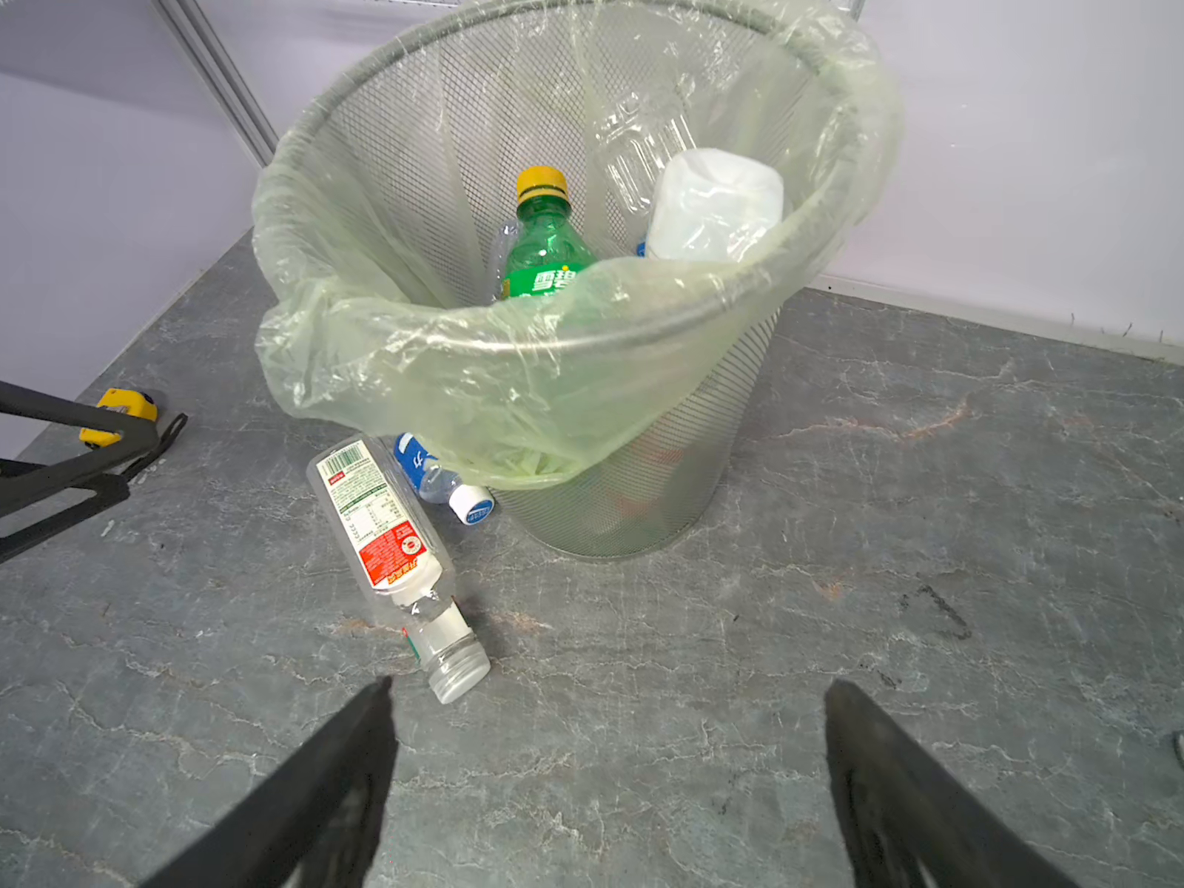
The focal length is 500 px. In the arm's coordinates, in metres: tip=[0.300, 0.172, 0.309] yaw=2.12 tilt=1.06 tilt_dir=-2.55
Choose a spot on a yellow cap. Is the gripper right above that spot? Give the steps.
Yellow cap: pixel (542, 183)
Where the gripper would land: (648, 772)
Gap right in the image ≈ -0.046 m
Gap up in the image ≈ 0.258 m
Image right, in the arm's axes = (cos(yaw), sin(yaw)) = (cos(2.12), sin(2.12)) = (-0.522, 0.853)
Image up, in the arm's axes = (-sin(yaw), cos(yaw)) = (-0.853, -0.522)
Move = gap right × image right + gap up × image up = -0.046 × (-0.522, 0.853) + 0.258 × (-0.853, -0.522) = (-0.196, -0.174) m
Target = tip + move = (0.300, 0.172) + (-0.196, -0.174) = (0.104, -0.002) m
Length of the move = √((-0.196)² + (-0.174)²) = 0.262 m
Lined up (within 0.02 m)? 0.262 ≥ 0.02, so no
